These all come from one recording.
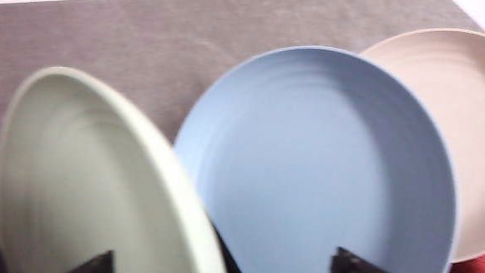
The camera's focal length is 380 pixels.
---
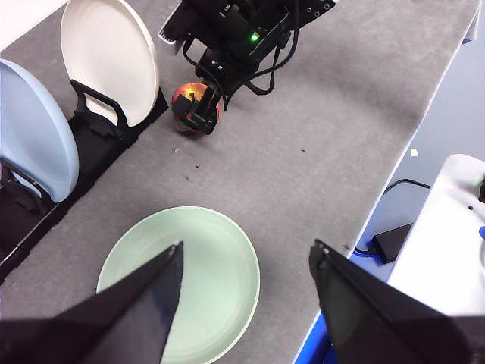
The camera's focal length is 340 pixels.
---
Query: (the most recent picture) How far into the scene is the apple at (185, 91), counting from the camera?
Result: About 53.1 centimeters.
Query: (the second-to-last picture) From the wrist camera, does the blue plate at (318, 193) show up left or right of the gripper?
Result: Confirmed: right.
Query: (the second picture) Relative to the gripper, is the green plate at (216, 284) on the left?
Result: Yes.
